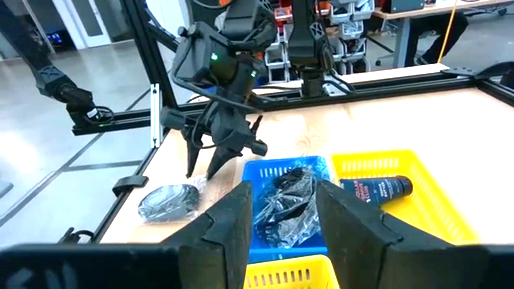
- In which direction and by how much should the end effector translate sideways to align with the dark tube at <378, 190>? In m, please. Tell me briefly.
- Estimate: 0.14 meters to the right.
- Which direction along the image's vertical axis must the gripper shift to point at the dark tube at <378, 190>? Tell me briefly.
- Move down in the image.
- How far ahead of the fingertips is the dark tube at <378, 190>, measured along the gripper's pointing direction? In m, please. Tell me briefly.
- Approx. 0.19 meters.
